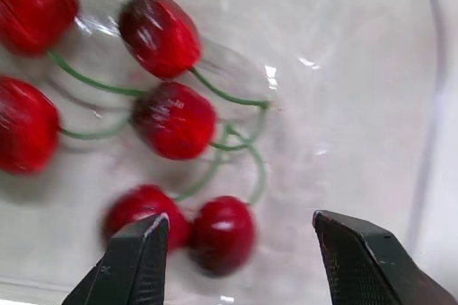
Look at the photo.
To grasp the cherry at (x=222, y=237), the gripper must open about 2.7 cm.
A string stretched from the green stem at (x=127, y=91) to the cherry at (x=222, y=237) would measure 6.7 cm.
